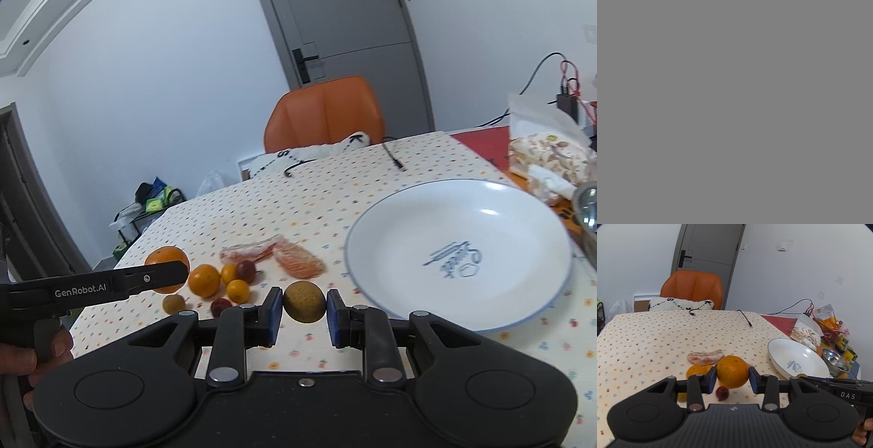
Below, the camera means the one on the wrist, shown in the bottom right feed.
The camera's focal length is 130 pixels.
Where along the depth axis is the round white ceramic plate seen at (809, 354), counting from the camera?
Approximately 37.3 cm.

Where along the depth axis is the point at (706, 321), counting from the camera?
Approximately 47.6 cm.

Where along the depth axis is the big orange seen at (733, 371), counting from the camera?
Approximately 13.8 cm.

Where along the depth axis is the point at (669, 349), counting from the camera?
Approximately 28.9 cm.

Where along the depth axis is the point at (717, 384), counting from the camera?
Approximately 23.7 cm.

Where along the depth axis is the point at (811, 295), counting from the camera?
Approximately 83.1 cm.

